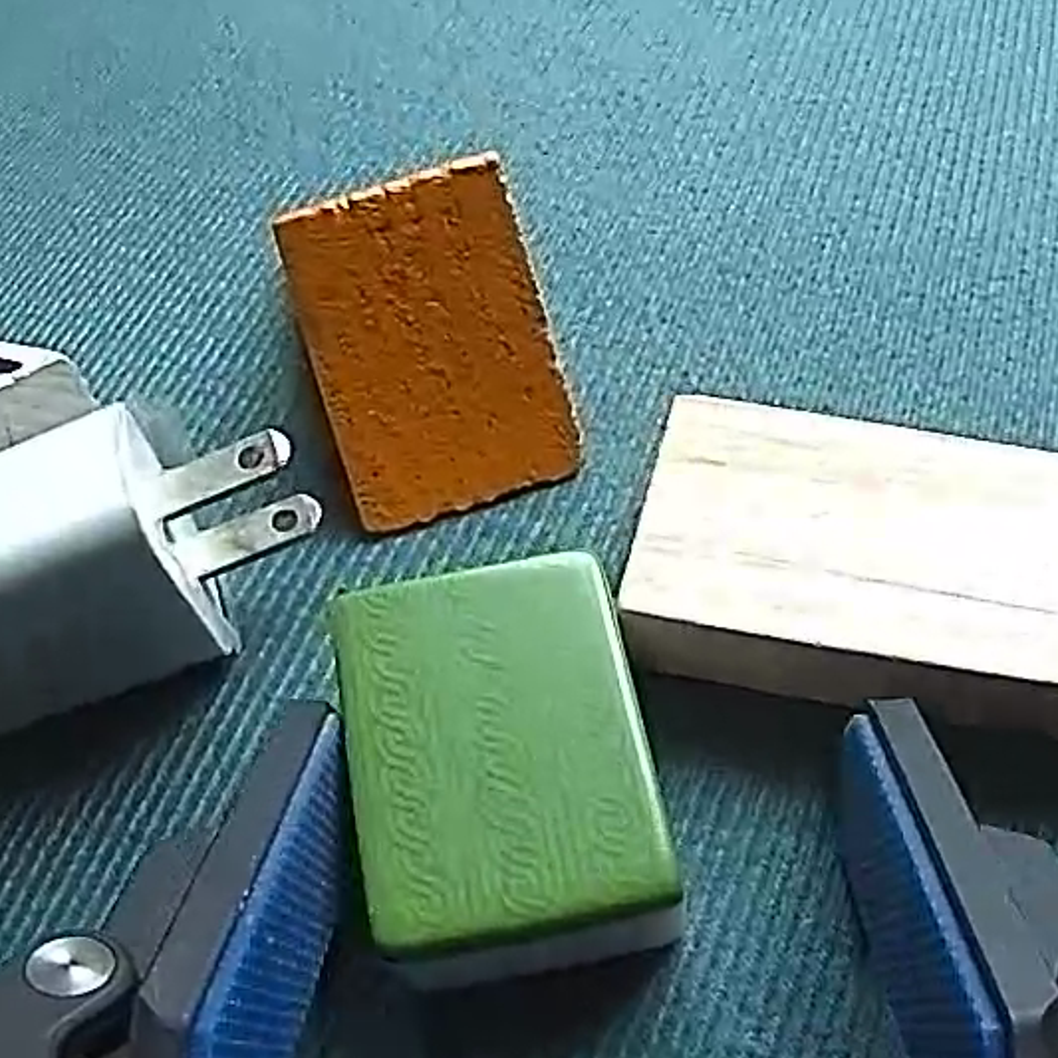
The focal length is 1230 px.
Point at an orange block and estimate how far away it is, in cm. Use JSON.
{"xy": [417, 308], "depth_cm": 14.9}
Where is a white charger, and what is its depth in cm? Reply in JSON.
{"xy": [8, 568], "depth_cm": 11.6}
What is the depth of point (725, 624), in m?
0.124
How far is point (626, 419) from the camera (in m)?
0.161
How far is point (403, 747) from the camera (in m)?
0.111
